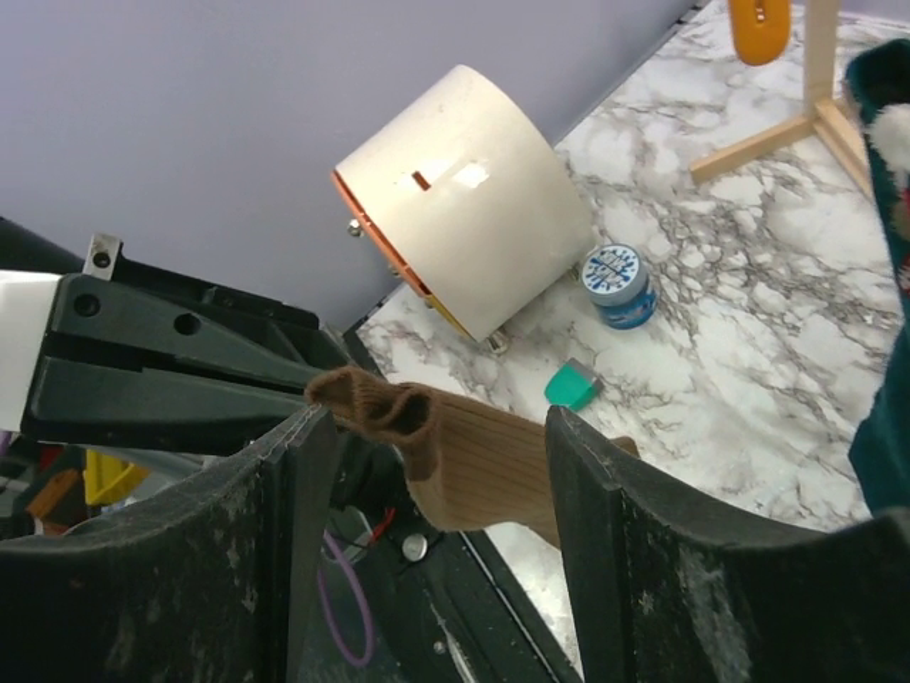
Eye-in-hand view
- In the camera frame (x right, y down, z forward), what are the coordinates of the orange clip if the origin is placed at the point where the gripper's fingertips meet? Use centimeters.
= (9.0, -10.8, 0.4)
